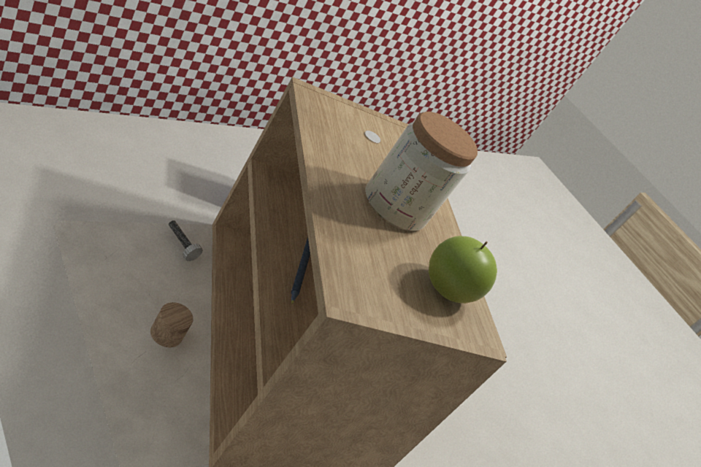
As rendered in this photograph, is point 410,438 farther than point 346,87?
No

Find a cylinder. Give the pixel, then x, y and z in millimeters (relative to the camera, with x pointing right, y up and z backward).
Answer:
(171,325), at (-223, -114, -842)

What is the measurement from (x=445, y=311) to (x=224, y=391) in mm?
312

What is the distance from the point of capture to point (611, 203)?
4373 millimetres

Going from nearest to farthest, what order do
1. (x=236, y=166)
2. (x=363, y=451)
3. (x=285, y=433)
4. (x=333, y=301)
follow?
(x=333, y=301) → (x=285, y=433) → (x=363, y=451) → (x=236, y=166)

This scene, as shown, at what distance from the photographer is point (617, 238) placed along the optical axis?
2.12 meters

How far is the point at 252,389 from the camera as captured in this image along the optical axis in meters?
0.87

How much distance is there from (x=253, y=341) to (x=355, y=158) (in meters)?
0.29

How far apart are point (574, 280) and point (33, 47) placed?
1206 mm

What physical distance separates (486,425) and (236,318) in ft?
1.43

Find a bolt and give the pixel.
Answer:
[189,247]

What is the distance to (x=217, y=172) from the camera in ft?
3.86

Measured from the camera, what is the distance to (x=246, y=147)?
1.27 meters

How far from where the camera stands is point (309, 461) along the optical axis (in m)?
0.79

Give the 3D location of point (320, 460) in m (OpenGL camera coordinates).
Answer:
(-0.035, -0.266, -0.791)

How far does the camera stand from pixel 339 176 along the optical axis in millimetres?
793

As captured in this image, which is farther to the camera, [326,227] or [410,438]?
[410,438]

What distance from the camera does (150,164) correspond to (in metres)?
1.10

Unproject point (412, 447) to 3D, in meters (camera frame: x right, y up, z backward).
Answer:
(0.073, -0.254, -0.799)
